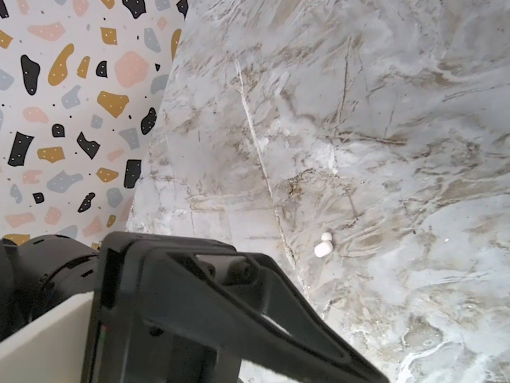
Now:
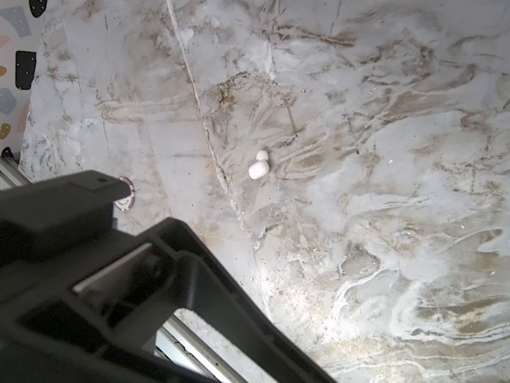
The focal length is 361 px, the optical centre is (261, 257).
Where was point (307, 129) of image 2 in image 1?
[367, 213]
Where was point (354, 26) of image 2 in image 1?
[405, 129]
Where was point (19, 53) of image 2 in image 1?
[129, 161]
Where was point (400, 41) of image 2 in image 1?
[447, 139]
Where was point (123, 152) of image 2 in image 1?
[206, 236]
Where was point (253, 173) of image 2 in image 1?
[318, 251]
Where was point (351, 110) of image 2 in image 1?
[406, 197]
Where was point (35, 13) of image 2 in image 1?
[144, 132]
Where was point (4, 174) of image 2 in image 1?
hidden
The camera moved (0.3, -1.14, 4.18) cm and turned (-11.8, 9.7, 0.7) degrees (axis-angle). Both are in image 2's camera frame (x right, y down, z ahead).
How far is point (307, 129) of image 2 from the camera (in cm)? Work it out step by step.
In image 1: (367, 213)
Lens distortion: small, but non-square pixels can throw off triangulation
Depth ≈ 34.1 cm
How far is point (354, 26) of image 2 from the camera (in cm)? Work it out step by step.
In image 1: (405, 129)
Lens distortion: small, but non-square pixels can throw off triangulation
Depth ≈ 31.0 cm
